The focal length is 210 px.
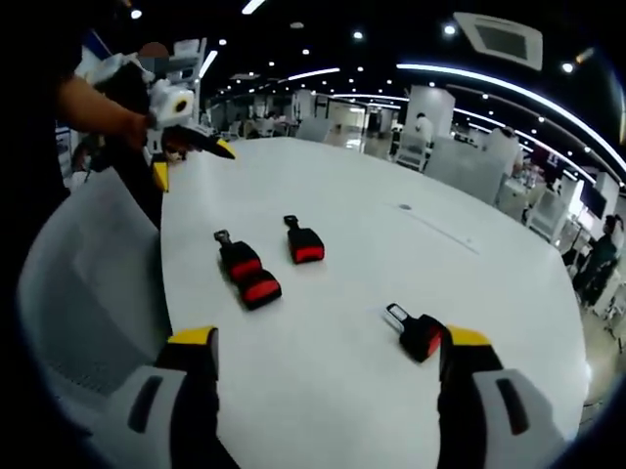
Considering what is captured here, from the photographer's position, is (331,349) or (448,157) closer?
(331,349)

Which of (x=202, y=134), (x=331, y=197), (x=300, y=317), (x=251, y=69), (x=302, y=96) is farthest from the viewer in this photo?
(x=302, y=96)

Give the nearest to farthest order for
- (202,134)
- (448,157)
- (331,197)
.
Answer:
(202,134) → (331,197) → (448,157)

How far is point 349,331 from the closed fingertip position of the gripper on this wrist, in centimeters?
12.1

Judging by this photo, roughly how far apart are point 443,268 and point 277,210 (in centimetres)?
38.2

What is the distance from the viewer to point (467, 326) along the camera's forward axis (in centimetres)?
23.6

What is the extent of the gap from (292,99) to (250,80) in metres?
1.49

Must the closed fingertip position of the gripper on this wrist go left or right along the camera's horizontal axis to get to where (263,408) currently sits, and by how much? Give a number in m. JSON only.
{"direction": "left", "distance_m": 0.058}

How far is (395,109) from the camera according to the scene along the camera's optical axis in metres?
4.84

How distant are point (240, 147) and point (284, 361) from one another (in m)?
1.34

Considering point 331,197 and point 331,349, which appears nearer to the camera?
point 331,349

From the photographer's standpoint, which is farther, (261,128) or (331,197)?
(261,128)

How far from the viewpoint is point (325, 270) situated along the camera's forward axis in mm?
320

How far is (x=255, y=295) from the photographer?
23.5 cm

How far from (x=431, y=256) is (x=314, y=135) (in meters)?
1.57

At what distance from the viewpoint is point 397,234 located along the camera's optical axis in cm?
43.8

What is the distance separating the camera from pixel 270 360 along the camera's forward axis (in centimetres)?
19.0

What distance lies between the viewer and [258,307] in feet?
0.81

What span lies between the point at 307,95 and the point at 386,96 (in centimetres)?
240.7

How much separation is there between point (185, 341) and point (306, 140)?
5.850 ft

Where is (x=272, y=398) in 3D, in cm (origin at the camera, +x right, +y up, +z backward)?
(-4.7, -15.5, -15.4)

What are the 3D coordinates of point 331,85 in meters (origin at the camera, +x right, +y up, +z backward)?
(0.343, 4.873, -5.211)

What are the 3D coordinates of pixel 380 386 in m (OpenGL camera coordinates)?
(0.064, -0.156, -0.172)

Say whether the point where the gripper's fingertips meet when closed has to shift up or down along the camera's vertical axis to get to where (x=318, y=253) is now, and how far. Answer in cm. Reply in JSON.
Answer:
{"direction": "up", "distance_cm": 4.0}

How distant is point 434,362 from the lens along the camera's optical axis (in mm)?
192

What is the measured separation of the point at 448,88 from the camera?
3239 millimetres

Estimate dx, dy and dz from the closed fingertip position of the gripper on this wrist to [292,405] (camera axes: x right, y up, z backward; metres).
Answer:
(-0.030, -0.098, -0.025)
